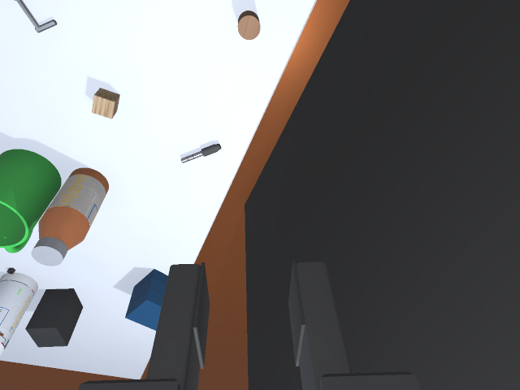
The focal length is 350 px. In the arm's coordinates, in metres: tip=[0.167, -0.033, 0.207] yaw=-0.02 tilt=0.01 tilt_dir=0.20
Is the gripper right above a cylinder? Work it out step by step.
Cylinder: pixel (249, 25)
Going straight down, the gripper lands at: (241, 29)
Gap right in the picture ~ 0.007 m
Gap up in the picture ~ 0.004 m
Picture right, in the arm's axes = (cos(yaw), sin(yaw)) = (cos(-0.02), sin(-0.02)) = (1.000, -0.020)
Picture up, in the arm's axes = (-sin(yaw), cos(yaw)) = (0.020, 1.000)
Move = gap right * picture right + gap up * picture up = 0.007 * (1.000, -0.020) + 0.004 * (0.020, 1.000) = (0.007, 0.004) m
Goal = tip + move = (0.167, -0.033) + (0.007, 0.004) = (0.174, -0.029) m
Length of the move = sqrt(0.007**2 + 0.004**2) = 0.008 m
Lined up (within 0.02 m)? 0.008 < 0.02, so yes
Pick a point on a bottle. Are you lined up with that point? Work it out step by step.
Bottle: pixel (70, 215)
Going straight down, the gripper lands at: (241, 29)
Gap right in the picture ~ -0.189 m
Gap up in the picture ~ -0.173 m
Picture right, in the arm's axes = (cos(yaw), sin(yaw)) = (cos(-0.02), sin(-0.02)) = (1.000, -0.020)
Picture up, in the arm's axes = (-sin(yaw), cos(yaw)) = (0.020, 1.000)
Move = gap right * picture right + gap up * picture up = -0.189 * (1.000, -0.020) + (-0.173) * (0.020, 1.000) = (-0.192, -0.169) m
Goal = tip + move = (0.167, -0.033) + (-0.192, -0.169) = (-0.025, -0.202) m
Length of the move = sqrt((-0.192)**2 + (-0.169)**2) = 0.256 m
Lined up (within 0.02 m)? 0.256 >= 0.02, so no
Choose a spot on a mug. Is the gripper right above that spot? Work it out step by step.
Mug: pixel (23, 195)
Going straight down, the gripper lands at: (241, 29)
Gap right in the picture ~ -0.242 m
Gap up in the picture ~ -0.160 m
Picture right, in the arm's axes = (cos(yaw), sin(yaw)) = (cos(-0.02), sin(-0.02)) = (1.000, -0.020)
Picture up, in the arm's axes = (-sin(yaw), cos(yaw)) = (0.020, 1.000)
Move = gap right * picture right + gap up * picture up = -0.242 * (1.000, -0.020) + (-0.160) * (0.020, 1.000) = (-0.245, -0.155) m
Goal = tip + move = (0.167, -0.033) + (-0.245, -0.155) = (-0.078, -0.188) m
Length of the move = sqrt((-0.245)**2 + (-0.155)**2) = 0.290 m
Lined up (within 0.02 m)? 0.290 >= 0.02, so no
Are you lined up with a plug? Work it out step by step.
Plug: pixel (202, 153)
Going straight down, the gripper lands at: (241, 29)
Gap right in the picture ~ -0.050 m
Gap up in the picture ~ -0.144 m
Picture right, in the arm's axes = (cos(yaw), sin(yaw)) = (cos(-0.02), sin(-0.02)) = (1.000, -0.020)
Picture up, in the arm's axes = (-sin(yaw), cos(yaw)) = (0.020, 1.000)
Move = gap right * picture right + gap up * picture up = -0.050 * (1.000, -0.020) + (-0.144) * (0.020, 1.000) = (-0.053, -0.143) m
Goal = tip + move = (0.167, -0.033) + (-0.053, -0.143) = (0.114, -0.176) m
Length of the move = sqrt((-0.053)**2 + (-0.143)**2) = 0.153 m
Lined up (within 0.02 m)? 0.153 >= 0.02, so no
